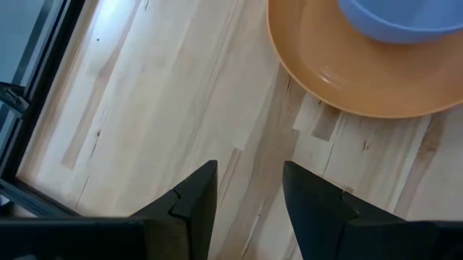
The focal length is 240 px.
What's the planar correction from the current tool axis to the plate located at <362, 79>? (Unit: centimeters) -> right 13.4; up 2.1
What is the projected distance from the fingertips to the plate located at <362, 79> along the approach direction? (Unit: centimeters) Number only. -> 16.9
